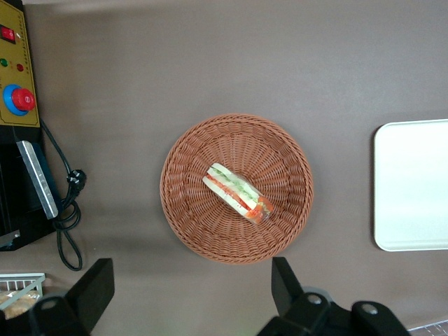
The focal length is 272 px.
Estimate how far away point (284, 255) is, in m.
0.587
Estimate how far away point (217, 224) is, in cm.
57.2
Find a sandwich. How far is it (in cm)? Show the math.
Position in the image: (239, 193)
Edge pixels: (229, 204), (247, 182)
Size in pixels = sqrt((247 - 229)^2 + (204 - 182)^2) = 28 px
Physical size: about 5.0 cm
Distance = focal length * physical size / size in pixels = 272 * 5.0 / 28 = 48.6 cm
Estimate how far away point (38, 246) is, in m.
0.624
